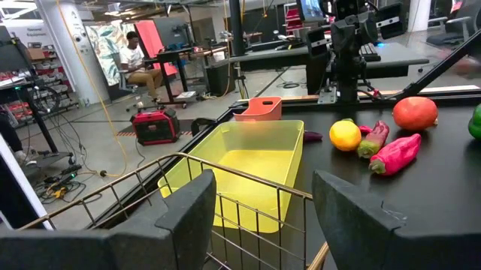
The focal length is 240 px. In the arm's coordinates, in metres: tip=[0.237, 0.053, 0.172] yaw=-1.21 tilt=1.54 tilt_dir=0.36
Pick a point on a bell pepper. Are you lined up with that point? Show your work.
Bell pepper: pixel (398, 153)
Where the gripper would land if it went straight down: below the picture
Offset right in the picture ≈ 0.226 m
Offset up in the picture ≈ 0.263 m
Picture right, in the arm's axes = (cos(yaw), sin(yaw)) = (cos(-1.21), sin(-1.21)) = (0.353, -0.936)
Picture up, in the arm's axes = (-sin(yaw), cos(yaw)) = (0.936, 0.353)
Move = offset right × picture right + offset up × picture up = 0.226 × (0.353, -0.936) + 0.263 × (0.936, 0.353) = (0.326, -0.119) m
Goal = tip + move = (0.237, 0.053) + (0.326, -0.119) = (0.563, -0.066) m
Distance to move = √(0.326² + (-0.119)²) = 0.347 m
Lined up (within 0.02 m)? 0.347 ≥ 0.02, so no
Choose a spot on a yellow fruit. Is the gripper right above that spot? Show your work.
Yellow fruit: pixel (344, 132)
Where the gripper would land if it went straight down: below the picture
Offset right in the picture ≈ 0.167 m
Offset up in the picture ≈ 0.337 m
Picture right, in the arm's axes = (cos(yaw), sin(yaw)) = (cos(-1.21), sin(-1.21)) = (0.353, -0.936)
Picture up, in the arm's axes = (-sin(yaw), cos(yaw)) = (0.936, 0.353)
Move = offset right × picture right + offset up × picture up = 0.167 × (0.353, -0.936) + 0.337 × (0.936, 0.353) = (0.374, -0.037) m
Goal = tip + move = (0.237, 0.053) + (0.374, -0.037) = (0.611, 0.016) m
Distance to move = √(0.374² + (-0.037)²) = 0.376 m
Lined up (within 0.02 m)? 0.376 ≥ 0.02, so no
